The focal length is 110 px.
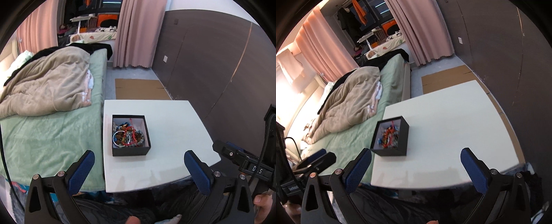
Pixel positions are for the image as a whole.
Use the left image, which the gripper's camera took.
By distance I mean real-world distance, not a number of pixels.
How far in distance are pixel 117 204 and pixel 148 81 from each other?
1.508 meters

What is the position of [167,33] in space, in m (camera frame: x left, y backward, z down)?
(-0.424, -1.132, -1.254)

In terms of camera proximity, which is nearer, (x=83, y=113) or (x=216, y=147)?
(x=216, y=147)

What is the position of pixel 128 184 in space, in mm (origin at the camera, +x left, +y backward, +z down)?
(28, -248, 176)

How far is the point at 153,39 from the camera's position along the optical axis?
50.93 inches

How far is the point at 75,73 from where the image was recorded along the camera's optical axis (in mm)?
464

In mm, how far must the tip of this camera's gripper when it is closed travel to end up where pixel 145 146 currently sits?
182

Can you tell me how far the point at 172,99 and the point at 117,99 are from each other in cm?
68.1

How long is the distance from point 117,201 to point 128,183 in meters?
0.439

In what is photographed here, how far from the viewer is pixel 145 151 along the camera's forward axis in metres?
0.297

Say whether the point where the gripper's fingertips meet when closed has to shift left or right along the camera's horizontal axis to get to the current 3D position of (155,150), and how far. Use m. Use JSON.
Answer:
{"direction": "right", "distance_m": 0.056}

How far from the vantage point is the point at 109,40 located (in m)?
1.300

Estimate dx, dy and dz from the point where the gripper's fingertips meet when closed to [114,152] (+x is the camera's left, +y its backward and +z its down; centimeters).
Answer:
(6.5, -14.1, 5.3)

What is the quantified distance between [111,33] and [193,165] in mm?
1851

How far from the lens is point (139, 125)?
375 mm

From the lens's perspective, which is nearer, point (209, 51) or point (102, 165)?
point (102, 165)

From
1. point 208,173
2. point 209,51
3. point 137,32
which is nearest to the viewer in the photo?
point 208,173

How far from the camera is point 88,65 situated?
0.619 meters

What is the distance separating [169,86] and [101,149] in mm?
1267

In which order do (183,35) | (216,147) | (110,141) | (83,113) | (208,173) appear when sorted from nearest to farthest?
1. (208,173)
2. (216,147)
3. (110,141)
4. (83,113)
5. (183,35)

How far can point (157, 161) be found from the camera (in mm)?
309

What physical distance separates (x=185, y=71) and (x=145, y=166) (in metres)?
1.073

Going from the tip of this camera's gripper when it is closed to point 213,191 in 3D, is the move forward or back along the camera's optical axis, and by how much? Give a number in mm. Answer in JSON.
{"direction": "back", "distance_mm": 85}

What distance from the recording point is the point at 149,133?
37.6cm

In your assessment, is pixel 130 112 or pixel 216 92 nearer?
pixel 130 112

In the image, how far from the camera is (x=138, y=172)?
27.6 cm

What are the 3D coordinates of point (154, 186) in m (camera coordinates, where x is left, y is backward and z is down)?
(-0.046, -0.259, 0.192)
